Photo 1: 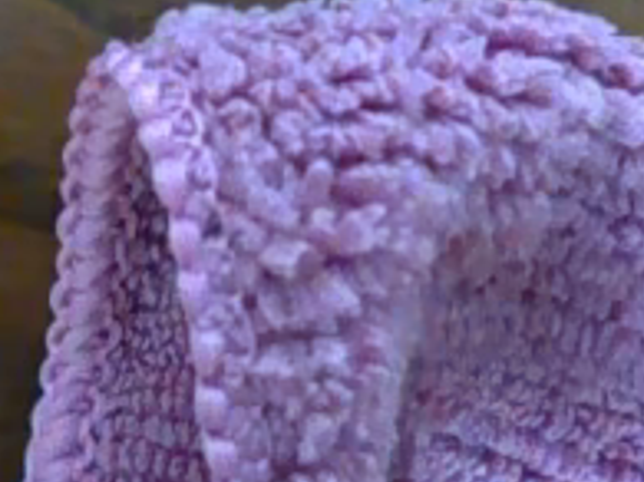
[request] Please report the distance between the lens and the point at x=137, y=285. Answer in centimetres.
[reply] 7.5
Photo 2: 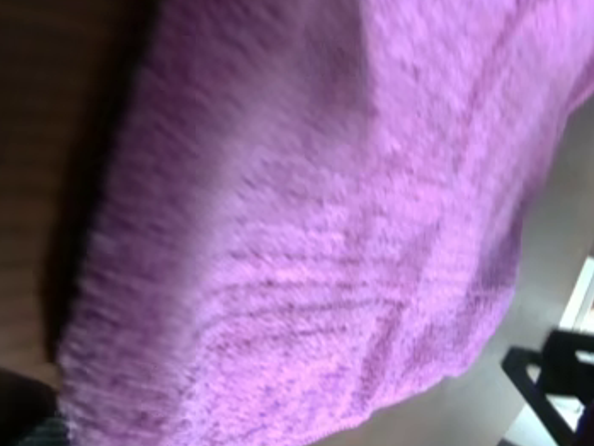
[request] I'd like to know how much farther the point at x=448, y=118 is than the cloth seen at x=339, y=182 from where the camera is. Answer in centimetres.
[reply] 3.8
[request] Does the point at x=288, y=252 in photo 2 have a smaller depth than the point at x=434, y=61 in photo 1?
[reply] Nope.
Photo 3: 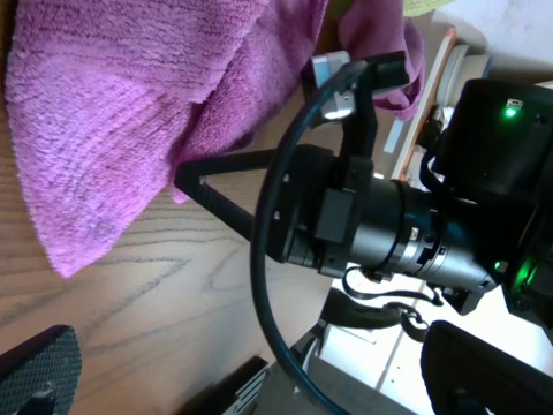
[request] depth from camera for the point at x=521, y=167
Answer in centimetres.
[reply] 19.3
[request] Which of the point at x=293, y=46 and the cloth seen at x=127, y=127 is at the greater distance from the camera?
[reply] point at x=293, y=46
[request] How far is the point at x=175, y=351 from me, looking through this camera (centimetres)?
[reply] 34.0
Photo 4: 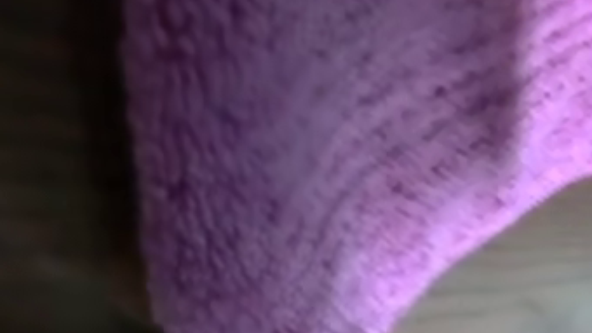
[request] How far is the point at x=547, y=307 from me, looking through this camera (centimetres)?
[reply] 25.7
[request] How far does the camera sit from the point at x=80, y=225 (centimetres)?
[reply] 6.9
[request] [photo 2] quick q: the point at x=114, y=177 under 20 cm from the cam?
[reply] Yep.
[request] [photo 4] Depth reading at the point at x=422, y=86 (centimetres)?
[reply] 8.2
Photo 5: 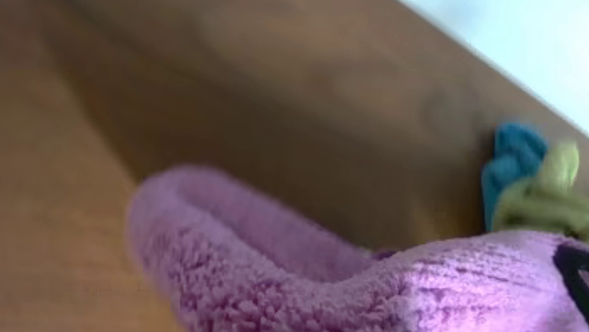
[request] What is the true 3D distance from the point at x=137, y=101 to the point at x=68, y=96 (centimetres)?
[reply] 3.3
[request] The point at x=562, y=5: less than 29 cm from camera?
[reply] Nope.
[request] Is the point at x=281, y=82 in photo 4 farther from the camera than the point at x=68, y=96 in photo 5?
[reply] Nope.
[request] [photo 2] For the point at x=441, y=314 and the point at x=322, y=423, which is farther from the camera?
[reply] point at x=441, y=314
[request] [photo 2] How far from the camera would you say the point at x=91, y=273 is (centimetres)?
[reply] 9.1
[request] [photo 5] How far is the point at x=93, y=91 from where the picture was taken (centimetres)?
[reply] 26.8
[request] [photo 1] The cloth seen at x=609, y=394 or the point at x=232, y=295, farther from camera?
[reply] cloth seen at x=609, y=394
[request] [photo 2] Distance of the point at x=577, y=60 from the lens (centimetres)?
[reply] 27.8
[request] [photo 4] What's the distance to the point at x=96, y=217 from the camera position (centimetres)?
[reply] 7.0
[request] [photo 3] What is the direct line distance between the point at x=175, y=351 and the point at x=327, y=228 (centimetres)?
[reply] 23.0
